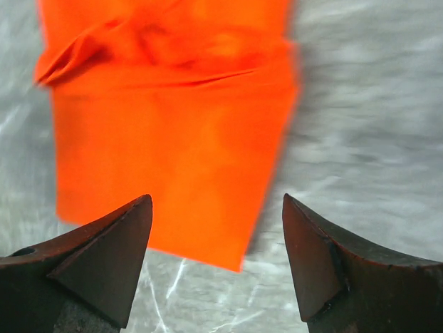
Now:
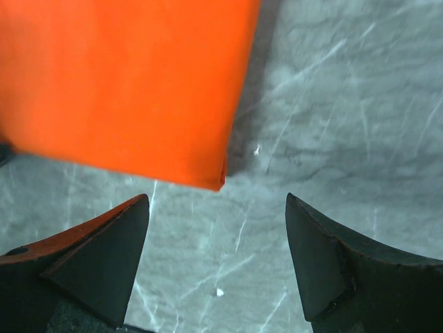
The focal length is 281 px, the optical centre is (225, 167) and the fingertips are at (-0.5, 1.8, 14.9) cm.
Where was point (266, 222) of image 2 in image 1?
[273, 288]
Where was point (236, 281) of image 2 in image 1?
[247, 328]
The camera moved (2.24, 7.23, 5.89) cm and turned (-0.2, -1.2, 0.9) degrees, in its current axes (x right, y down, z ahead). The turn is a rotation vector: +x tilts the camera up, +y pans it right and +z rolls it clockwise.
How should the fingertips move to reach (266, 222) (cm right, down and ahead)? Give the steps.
Same point in image 1: (273, 288)
Lens distortion: small
Without the rotation = (273, 288) rotated by (0.2, 1.2, -0.9) degrees = (281, 286)
Parallax in y = 286 − 222 = 64 px
Pixels from centre = 286 − 167 = 119 px
Depth = (focal length × move down − pixels from centre × move ahead) / parallax = (281 × 7.23 − 119 × 5.89) / 64 = (2031.63 − 700.91) / 64 = 1330.72 / 64 = 20.8 cm
Right of the camera = (x − centre x) × depth / focal length = (266 − 225) × 20.8 / 281 = 3.0 cm
Down from the camera = (y − centre y) × depth / focal length = (222 − 167) × 20.8 / 281 = 4.1 cm
From the fingertips = (right, down, depth) − fingertips = (3.0, 4.1, 20.8) − (-0.5, 1.8, 14.9) = (3.5, 2.3, 5.9) cm
Between the fingers? no
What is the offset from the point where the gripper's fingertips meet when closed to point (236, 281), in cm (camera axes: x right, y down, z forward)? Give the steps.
Same point in image 1: (247, 328)
Lens distortion: small
Without the rotation = (247, 328) rotated by (0.2, 1.2, -0.9) degrees = (255, 327)
Parallax in y = 327 − 281 = 46 px
Pixels from centre = 327 − 167 = 160 px
Depth = (focal length × move down − pixels from centre × move ahead) / parallax = (281 × 7.23 − 160 × 5.89) / 46 = (2031.63 − 942.4) / 46 = 1089.23 / 46 = 23.7 cm
Right of the camera = (x − centre x) × depth / focal length = (236 − 225) × 23.7 / 281 = 0.9 cm
Down from the camera = (y − centre y) × depth / focal length = (281 − 167) × 23.7 / 281 = 9.6 cm
From the fingertips = (right, down, depth) − fingertips = (0.9, 9.6, 23.7) − (-0.5, 1.8, 14.9) = (1.4, 7.8, 8.8) cm
Between the fingers? no
